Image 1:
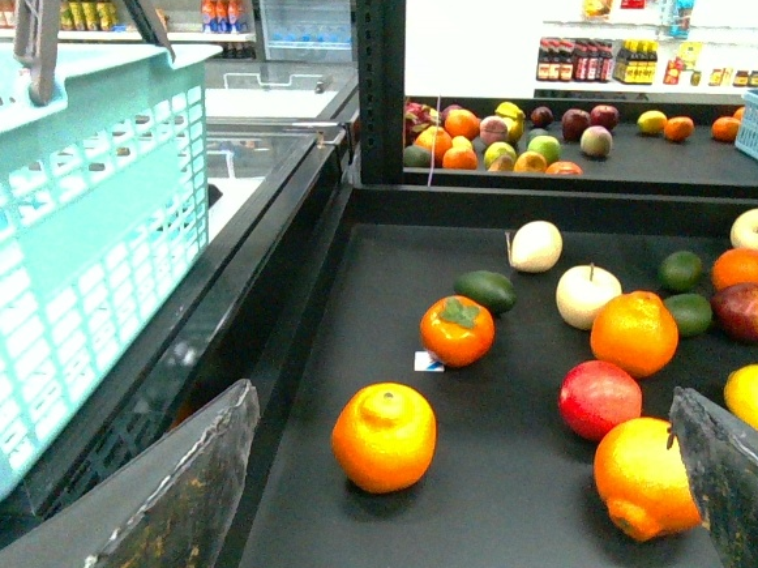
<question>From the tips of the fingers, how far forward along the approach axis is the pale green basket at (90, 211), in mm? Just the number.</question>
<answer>223</answer>
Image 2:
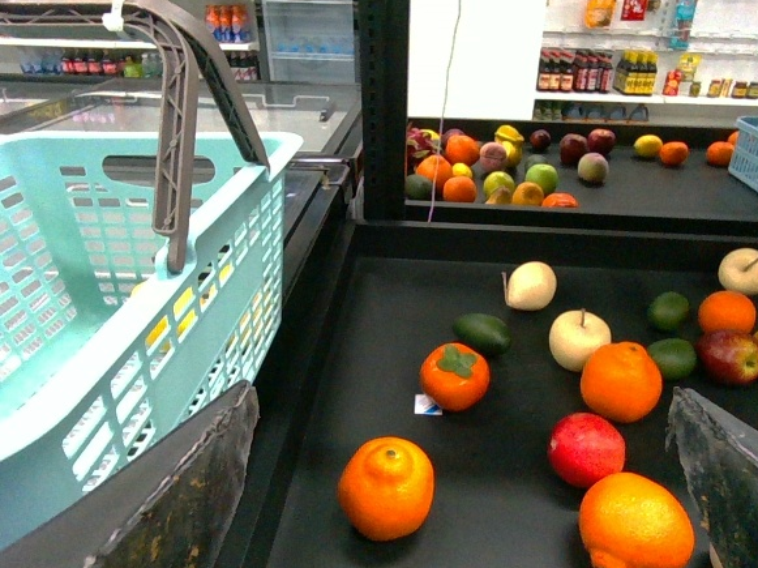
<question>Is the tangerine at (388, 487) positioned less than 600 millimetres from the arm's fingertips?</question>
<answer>Yes.</answer>
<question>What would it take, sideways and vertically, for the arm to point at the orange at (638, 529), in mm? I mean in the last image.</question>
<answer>178 to the right, then 320 down</answer>
